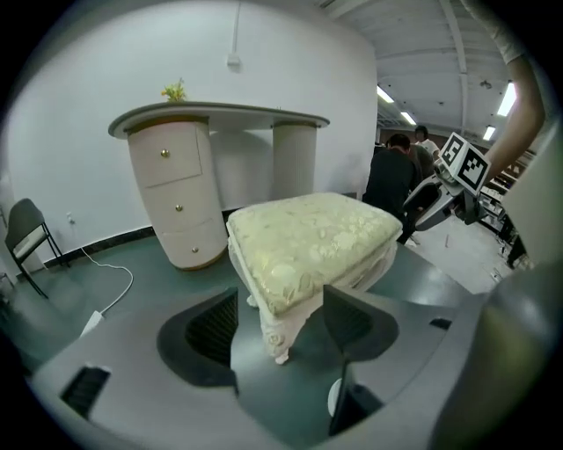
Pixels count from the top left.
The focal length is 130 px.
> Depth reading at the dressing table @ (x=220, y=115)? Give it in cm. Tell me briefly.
In camera coordinates, the dressing table @ (x=220, y=115) has a depth of 43 centimeters.
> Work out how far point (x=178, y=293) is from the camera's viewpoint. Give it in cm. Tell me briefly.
Point (x=178, y=293) is at a depth of 51 centimeters.
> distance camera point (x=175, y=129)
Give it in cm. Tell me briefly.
The depth of point (x=175, y=129) is 33 centimeters.
